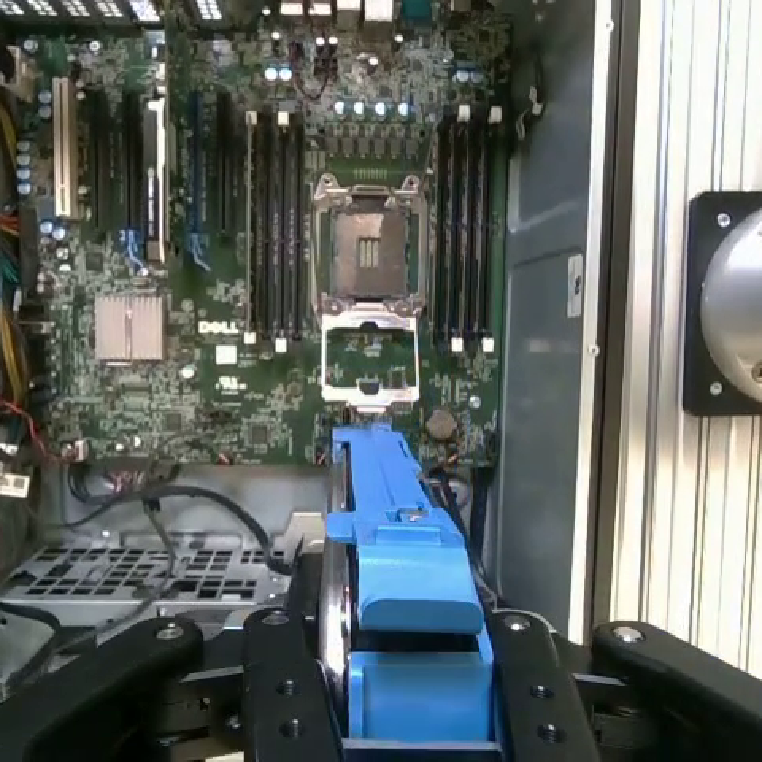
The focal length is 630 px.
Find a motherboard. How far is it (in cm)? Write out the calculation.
Location: (265, 205)
Opposite edges: (22, 232), (503, 235)
Size in the image = √((503 - 22)² + (235 - 232)²) = 481 px
Physical size ≈ 31.8 cm
Depth = focal length · physical size / size in the image = 630 · 31.8 / 481 = 41.7 cm
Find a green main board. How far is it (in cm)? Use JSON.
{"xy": [191, 405], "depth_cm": 43.3}
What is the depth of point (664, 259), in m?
0.461
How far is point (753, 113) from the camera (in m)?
0.447
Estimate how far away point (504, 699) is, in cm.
9.2
